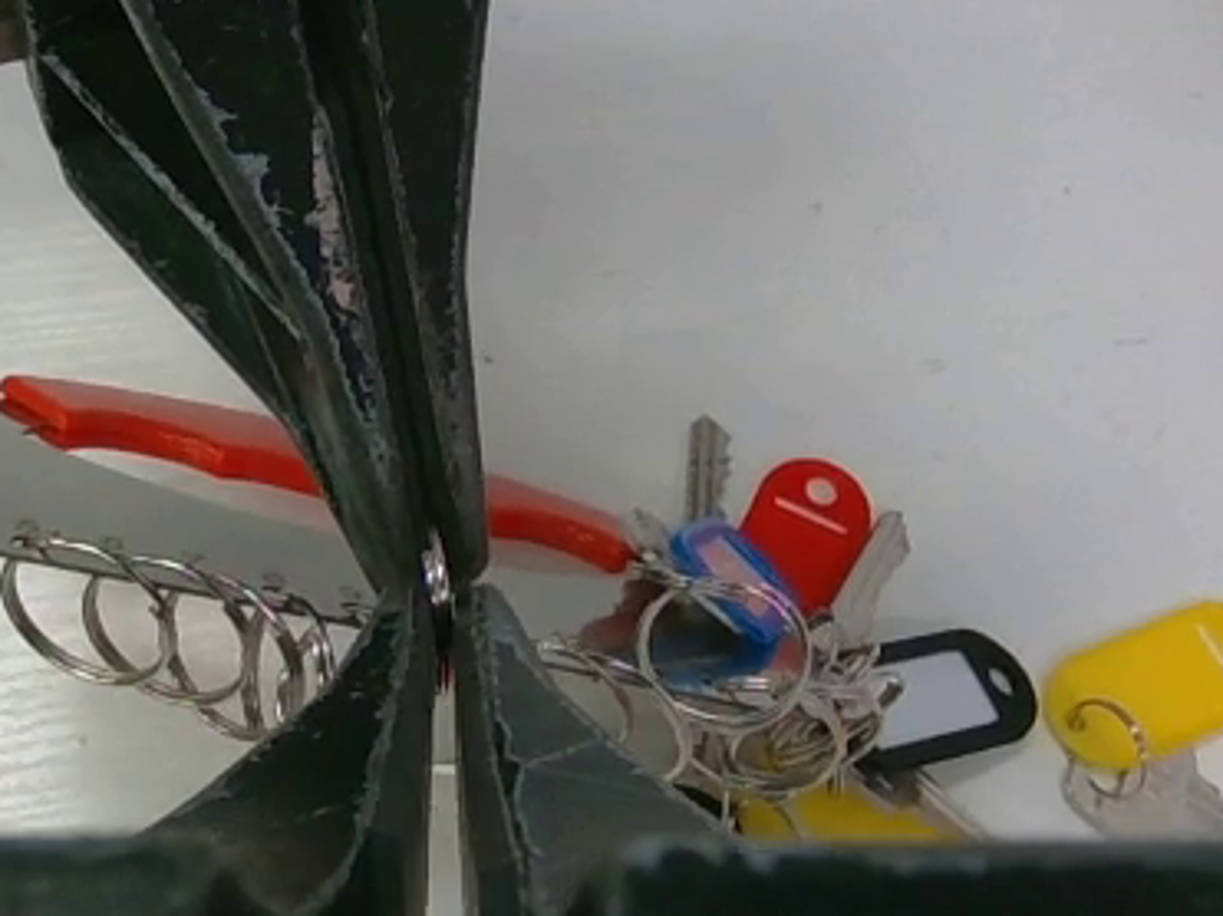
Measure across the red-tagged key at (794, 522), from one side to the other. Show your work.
Physical span ≈ 2.0 cm
Opposite edges: (756, 501), (854, 555)
Span in the image = √((854 - 756)² + (555 - 501)²) = 112 px
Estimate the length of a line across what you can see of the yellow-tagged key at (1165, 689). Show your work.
Physical span ≈ 2.3 cm
Opposite edges: (1138, 626), (1190, 747)
Span in the image = √((1190 - 1138)² + (747 - 626)²) = 132 px
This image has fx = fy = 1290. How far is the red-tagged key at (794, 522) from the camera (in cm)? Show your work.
Depth = focal length · physical span / span in the image = 1290 · 2.0 / 112 = 23.0 cm
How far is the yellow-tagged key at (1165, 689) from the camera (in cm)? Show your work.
Depth = focal length · physical span / span in the image = 1290 · 2.3 / 132 = 22.5 cm
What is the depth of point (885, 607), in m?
0.238
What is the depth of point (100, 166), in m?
0.166
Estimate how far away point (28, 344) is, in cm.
25.4
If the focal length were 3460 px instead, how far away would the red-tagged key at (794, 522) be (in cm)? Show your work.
Depth = focal length · physical span / span in the image = 3460 · 2.0 / 112 = 61.8 cm
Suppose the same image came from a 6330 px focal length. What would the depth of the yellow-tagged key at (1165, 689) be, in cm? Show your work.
Depth = focal length · physical span / span in the image = 6330 · 2.3 / 132 = 110.3 cm
